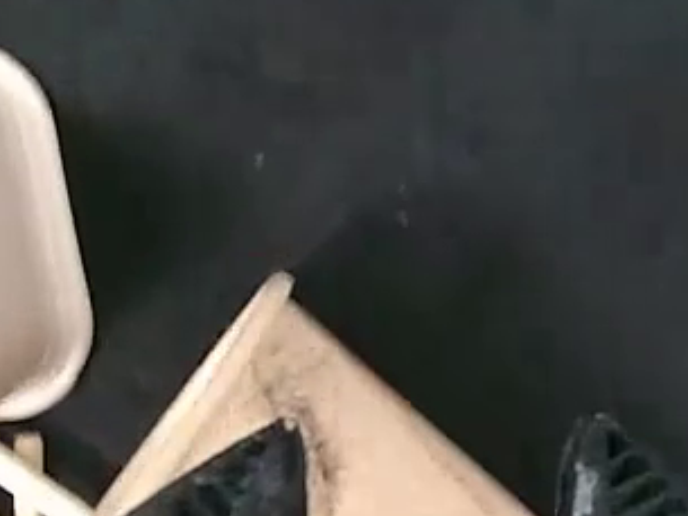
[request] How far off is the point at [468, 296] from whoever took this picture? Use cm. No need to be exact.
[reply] 19 cm
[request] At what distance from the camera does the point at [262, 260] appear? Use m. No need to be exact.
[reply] 0.20 m
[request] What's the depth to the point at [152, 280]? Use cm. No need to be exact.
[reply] 20 cm
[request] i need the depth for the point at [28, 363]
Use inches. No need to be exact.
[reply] 7 in
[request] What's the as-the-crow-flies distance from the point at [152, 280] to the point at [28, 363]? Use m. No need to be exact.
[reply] 0.03 m
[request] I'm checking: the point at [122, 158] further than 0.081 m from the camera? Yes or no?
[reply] yes
